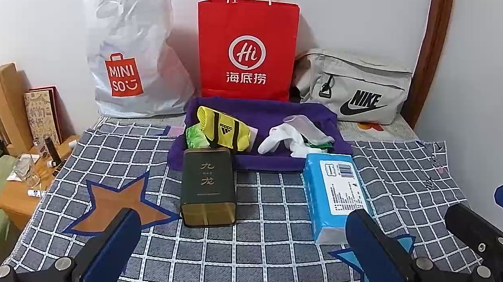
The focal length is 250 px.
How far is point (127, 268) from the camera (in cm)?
29.2
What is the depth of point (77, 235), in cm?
31.4
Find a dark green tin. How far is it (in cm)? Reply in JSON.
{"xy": [208, 187], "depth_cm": 35.0}
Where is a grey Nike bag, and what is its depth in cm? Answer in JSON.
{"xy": [357, 90], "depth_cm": 58.7}
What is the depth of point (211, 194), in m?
0.342
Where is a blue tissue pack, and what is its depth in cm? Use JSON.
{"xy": [337, 197], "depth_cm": 35.5}
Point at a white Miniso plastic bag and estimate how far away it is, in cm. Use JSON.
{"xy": [130, 54], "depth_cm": 45.4}
